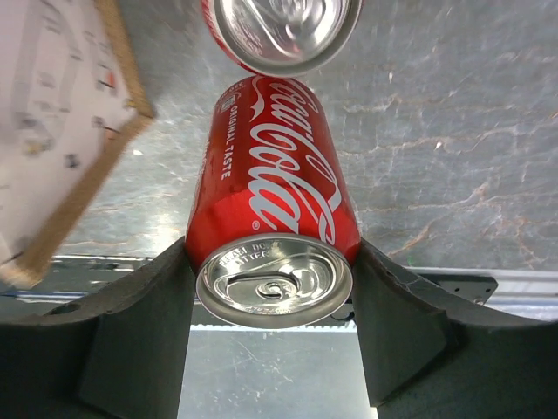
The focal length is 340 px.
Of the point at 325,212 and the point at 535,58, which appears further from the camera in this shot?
the point at 535,58

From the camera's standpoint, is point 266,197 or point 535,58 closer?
point 266,197

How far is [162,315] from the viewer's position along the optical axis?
3.77 inches

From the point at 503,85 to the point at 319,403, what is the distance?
0.56 meters

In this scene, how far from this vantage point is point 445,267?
0.39 m

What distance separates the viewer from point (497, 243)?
1.223 feet

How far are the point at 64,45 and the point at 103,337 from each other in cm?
16.1

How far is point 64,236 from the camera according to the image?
15.3 centimetres

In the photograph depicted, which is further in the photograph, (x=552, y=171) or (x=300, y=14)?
(x=552, y=171)

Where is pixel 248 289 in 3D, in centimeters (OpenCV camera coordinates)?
(-1.1, 2.7, 11.7)

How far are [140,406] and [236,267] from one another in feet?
0.15

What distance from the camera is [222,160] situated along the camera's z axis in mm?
128

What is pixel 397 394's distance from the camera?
8.9 cm

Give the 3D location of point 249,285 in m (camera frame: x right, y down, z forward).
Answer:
(-0.010, 0.025, 0.116)

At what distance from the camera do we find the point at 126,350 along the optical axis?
7.3cm

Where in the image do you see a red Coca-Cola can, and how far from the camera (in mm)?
(270, 192), 110 mm

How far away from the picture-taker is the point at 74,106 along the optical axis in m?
0.17

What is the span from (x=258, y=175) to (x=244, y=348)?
40.9 centimetres
